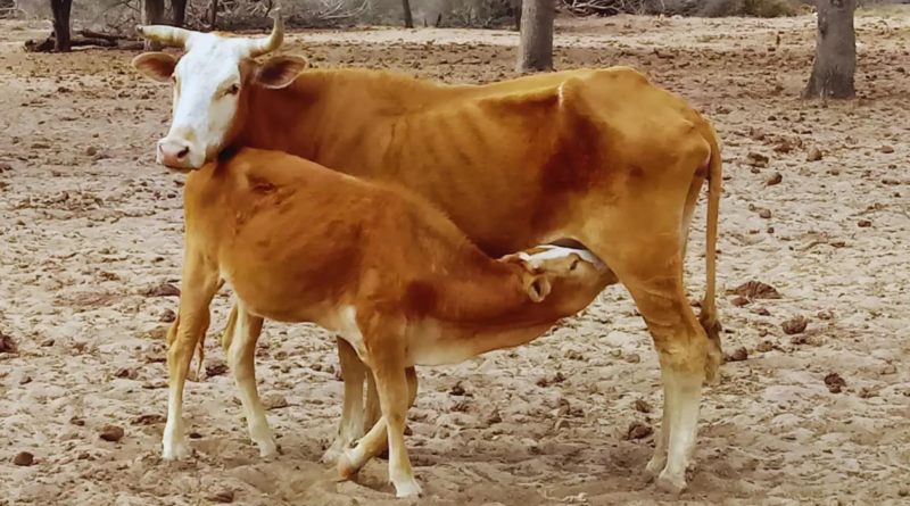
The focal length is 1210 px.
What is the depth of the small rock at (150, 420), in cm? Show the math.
Edges: (132, 420), (165, 420)
Physical size: about 14.9 cm
Size in the image = 165 - 132 = 33 px
Distance from the camera = focal length * physical size / size in the image = 1210 * 14.9 / 33 = 546.3 cm
